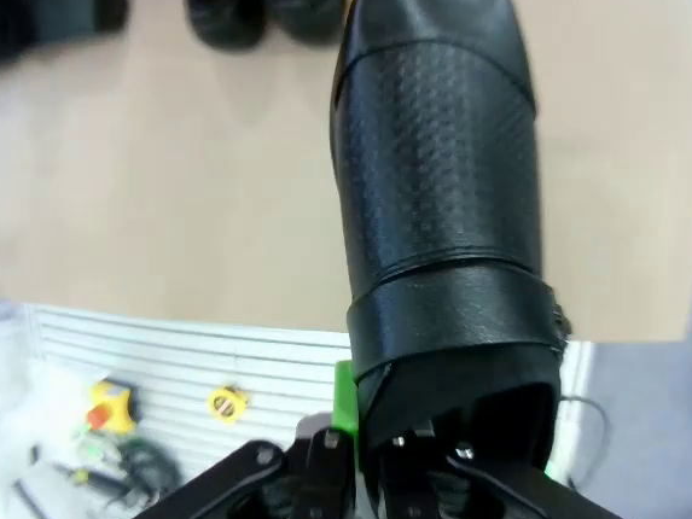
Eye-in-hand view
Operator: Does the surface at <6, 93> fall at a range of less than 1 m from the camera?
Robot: Yes.
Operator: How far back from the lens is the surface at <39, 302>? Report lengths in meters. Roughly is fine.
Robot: It's roughly 0.55 m from the lens.
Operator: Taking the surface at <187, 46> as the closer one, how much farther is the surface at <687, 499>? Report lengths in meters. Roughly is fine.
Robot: Something like 0.86 m.
